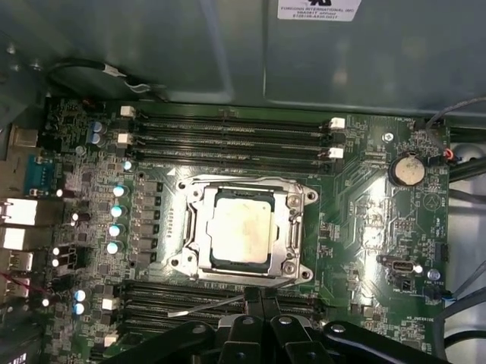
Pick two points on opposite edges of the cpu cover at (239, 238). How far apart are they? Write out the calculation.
Real size ≈ 7.6 cm
Edge pixels: (237, 283), (243, 177)
Size in pixels = √((243 − 237)² + (283 − 177)²) = 106 px
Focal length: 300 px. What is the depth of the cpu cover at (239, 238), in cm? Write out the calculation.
Depth = focal length × real size ÷ size in pixels = 300 × 7.6 ÷ 106 = 21.5 cm
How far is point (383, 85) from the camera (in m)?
0.175
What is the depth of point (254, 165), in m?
0.217
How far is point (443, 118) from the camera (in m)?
0.214
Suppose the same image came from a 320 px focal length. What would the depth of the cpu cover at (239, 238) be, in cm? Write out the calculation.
Depth = focal length × real size ÷ size in pixels = 320 × 7.6 ÷ 106 = 22.9 cm
